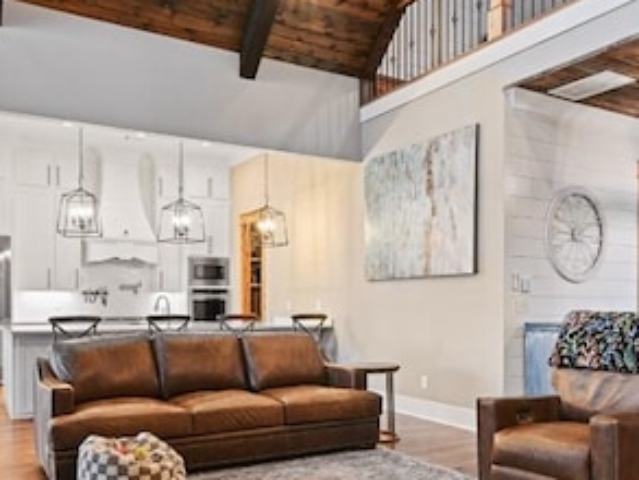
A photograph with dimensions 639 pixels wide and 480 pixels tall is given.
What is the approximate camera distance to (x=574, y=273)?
219 inches

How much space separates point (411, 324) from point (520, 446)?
306cm

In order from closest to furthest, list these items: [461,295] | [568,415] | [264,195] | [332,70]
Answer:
[568,415] → [461,295] → [332,70] → [264,195]

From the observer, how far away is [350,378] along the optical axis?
4607 millimetres

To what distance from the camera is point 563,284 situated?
5493 millimetres

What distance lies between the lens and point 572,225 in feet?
18.4

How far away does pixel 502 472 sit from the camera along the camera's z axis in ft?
10.2

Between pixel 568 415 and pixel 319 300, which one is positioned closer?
pixel 568 415

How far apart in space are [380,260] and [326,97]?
187cm

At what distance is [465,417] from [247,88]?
3.83m

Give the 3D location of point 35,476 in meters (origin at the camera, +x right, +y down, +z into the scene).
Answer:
(-1.76, 1.47, 3.71)

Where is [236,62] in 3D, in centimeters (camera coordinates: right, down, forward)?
(-83, -173, 649)

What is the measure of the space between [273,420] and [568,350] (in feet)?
6.13

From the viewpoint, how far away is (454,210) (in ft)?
18.4

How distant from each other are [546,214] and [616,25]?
1.57 meters

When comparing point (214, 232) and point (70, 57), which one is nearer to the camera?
point (70, 57)

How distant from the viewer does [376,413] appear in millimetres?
4411

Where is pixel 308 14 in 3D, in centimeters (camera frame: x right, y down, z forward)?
(-11, -218, 650)

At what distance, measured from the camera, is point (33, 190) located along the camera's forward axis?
8.18m

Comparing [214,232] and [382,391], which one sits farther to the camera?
[214,232]

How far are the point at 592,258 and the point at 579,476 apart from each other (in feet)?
10.9

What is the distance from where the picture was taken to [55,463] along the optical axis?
11.0 ft

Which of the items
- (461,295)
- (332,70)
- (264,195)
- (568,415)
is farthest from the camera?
(264,195)
